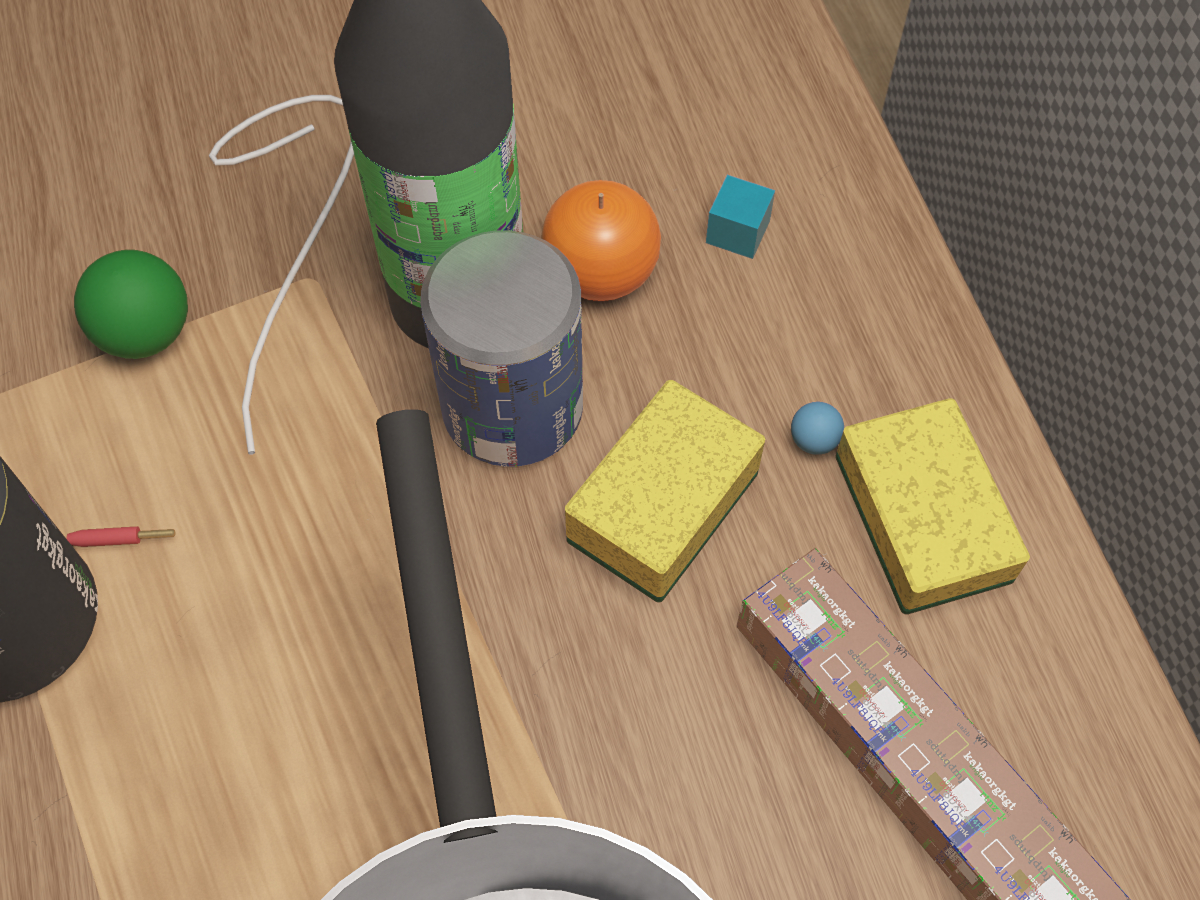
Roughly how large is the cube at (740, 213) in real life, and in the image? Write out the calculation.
Real size ≈ 3.8 cm
Edge pixels: (728, 250), (750, 183)
Size in pixels = √((750 − 728)² + (250 − 183)²) = 71 px
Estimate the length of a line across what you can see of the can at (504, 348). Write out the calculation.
Real size ≈ 7.0 cm
Edge pixels: (429, 351), (581, 345)
Size in pixels = √((581 − 429)² + (351 − 345)²) = 152 px
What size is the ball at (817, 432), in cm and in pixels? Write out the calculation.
Real size ≈ 2.6 cm
Edge pixels: (817, 402), (817, 454)
Size in pixels = 454 − 402 = 52 px
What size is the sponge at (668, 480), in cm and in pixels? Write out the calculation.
Real size ≈ 9.6 cm
Edge pixels: (604, 566), (722, 410)
Size in pixels = √((722 − 604)² + (566 − 410)²) = 196 px
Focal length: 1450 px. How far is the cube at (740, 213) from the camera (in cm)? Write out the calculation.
Distance from the camera = focal length × real size / size in pixels = 1450 × 3.8 / 71 = 77.6 cm
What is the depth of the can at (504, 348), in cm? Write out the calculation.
Distance from the camera = focal length × real size / size in pixels = 1450 × 7.0 / 152 = 66.8 cm
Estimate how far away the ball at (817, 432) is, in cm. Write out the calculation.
Distance from the camera = focal length × real size / size in pixels = 1450 × 2.6 / 52 = 72.5 cm
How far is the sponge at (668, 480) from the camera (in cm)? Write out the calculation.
Distance from the camera = focal length × real size / size in pixels = 1450 × 9.6 / 196 = 71.0 cm
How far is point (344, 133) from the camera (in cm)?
84.6
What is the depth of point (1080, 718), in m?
0.68
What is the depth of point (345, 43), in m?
0.61
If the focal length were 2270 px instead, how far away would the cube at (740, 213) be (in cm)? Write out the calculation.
Distance from the camera = focal length × real size / size in pixels = 2270 × 3.8 / 71 = 121.5 cm
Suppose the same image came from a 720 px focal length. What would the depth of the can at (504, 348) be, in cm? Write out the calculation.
Distance from the camera = focal length × real size / size in pixels = 720 × 7.0 / 152 = 33.2 cm
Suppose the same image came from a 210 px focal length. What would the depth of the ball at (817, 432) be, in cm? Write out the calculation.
Distance from the camera = focal length × real size / size in pixels = 210 × 2.6 / 52 = 10.5 cm
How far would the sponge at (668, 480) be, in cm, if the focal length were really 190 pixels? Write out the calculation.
Distance from the camera = focal length × real size / size in pixels = 190 × 9.6 / 196 = 9.3 cm
